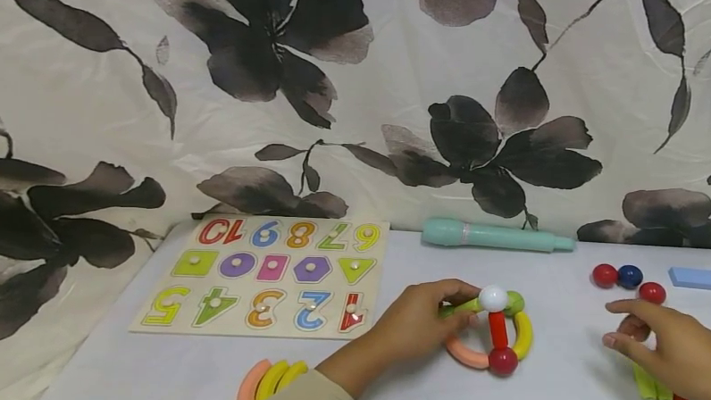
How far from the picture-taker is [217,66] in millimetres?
547

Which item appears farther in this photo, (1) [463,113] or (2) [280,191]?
(2) [280,191]

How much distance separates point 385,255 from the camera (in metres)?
0.66

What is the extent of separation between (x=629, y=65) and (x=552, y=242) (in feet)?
1.08

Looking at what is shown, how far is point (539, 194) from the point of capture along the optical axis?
59.2 centimetres

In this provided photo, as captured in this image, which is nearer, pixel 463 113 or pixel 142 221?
pixel 463 113

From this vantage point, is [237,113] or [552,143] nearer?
[552,143]

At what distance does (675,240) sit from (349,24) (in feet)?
1.98

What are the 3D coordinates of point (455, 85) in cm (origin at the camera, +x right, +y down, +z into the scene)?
(11.3, -14.6, 48.2)

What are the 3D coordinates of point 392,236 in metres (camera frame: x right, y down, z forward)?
(0.059, 0.064, 0.697)

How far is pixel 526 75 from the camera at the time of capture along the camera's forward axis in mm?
455

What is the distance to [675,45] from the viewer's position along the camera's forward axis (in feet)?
1.23

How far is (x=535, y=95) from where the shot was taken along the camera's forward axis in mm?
471

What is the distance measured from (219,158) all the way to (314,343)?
0.997ft

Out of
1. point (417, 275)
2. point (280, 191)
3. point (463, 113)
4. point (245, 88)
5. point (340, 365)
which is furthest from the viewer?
point (280, 191)

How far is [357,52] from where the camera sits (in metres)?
0.48

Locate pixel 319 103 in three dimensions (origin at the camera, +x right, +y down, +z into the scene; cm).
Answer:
(-4.4, -13.4, 55.4)

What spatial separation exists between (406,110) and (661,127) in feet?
0.98

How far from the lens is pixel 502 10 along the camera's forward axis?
0.41 metres

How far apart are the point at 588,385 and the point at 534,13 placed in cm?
46.9

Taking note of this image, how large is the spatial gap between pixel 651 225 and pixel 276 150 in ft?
1.89

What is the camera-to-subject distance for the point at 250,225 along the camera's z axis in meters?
0.74

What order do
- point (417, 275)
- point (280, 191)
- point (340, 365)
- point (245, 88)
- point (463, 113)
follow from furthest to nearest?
point (280, 191), point (417, 275), point (245, 88), point (463, 113), point (340, 365)
